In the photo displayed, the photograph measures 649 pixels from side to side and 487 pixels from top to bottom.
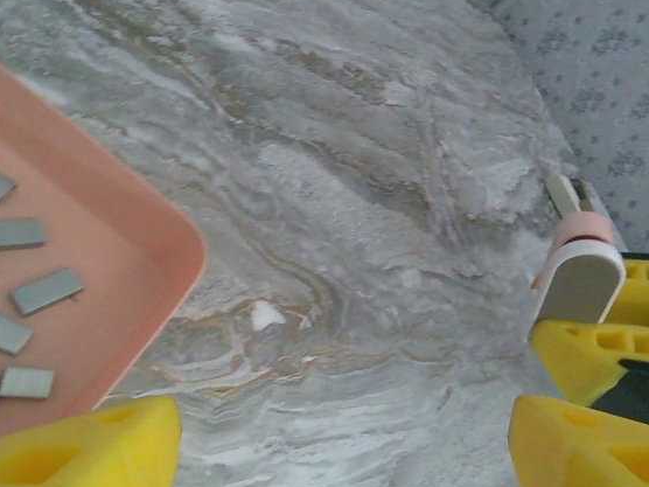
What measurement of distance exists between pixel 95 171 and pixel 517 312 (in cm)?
36.3

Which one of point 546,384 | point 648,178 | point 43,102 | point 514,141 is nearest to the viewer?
point 43,102

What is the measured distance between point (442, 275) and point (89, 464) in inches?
13.54

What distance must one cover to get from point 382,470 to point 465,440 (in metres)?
0.079

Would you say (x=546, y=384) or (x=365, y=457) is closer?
(x=365, y=457)

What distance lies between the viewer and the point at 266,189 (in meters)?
0.316

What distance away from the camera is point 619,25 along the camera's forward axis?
0.651 meters

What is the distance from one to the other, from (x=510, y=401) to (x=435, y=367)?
0.083 meters

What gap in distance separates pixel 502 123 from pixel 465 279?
0.272 m

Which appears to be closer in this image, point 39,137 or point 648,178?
point 39,137

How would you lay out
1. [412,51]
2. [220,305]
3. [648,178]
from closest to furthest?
[220,305]
[412,51]
[648,178]

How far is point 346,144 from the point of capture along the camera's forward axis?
38.3cm

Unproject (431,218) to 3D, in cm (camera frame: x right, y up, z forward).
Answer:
(9.5, 2.2, 40.5)

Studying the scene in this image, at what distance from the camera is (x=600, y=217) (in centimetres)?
18.9

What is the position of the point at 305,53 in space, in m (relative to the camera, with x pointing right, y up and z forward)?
(-0.017, 0.167, 0.405)

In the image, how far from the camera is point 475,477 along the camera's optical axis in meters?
0.310

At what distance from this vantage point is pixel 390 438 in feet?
0.939

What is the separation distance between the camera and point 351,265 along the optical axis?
330 mm

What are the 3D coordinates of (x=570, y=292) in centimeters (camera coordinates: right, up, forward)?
(10.1, -2.0, 18.5)

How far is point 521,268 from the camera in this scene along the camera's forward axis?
453 mm

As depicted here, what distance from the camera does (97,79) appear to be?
28.0 cm

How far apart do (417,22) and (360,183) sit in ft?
0.975

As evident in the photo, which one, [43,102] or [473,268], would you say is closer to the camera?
[43,102]
